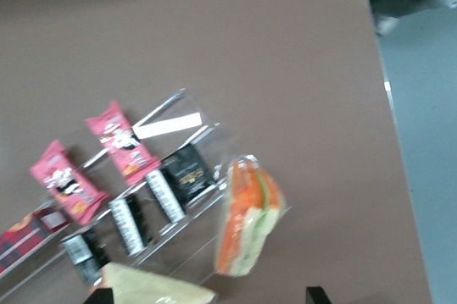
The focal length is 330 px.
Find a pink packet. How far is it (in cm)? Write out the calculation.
Location: (53, 171)
Opposite edges: (42, 155), (95, 211)
Apparent size = √((95 − 42)² + (211 − 155)²) = 77 px
Real size ≈ 11.2 cm
Depth = focal length × real size ÷ apparent size = 330 × 11.2 ÷ 77 = 48.0 cm
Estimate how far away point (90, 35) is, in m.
0.547
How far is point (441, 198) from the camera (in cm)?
148.4
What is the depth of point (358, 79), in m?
0.607
